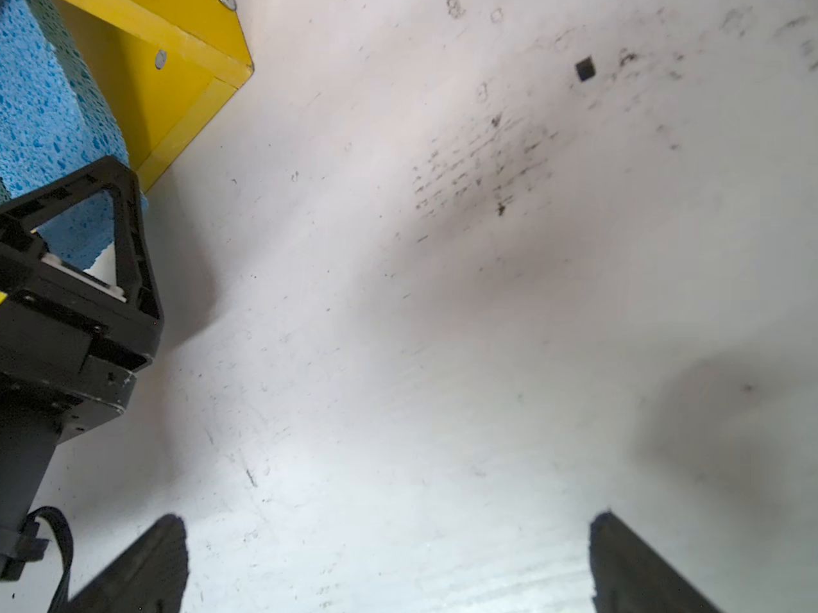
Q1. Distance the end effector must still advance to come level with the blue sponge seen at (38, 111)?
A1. 0.148 meters.

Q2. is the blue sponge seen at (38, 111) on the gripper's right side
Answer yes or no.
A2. No.

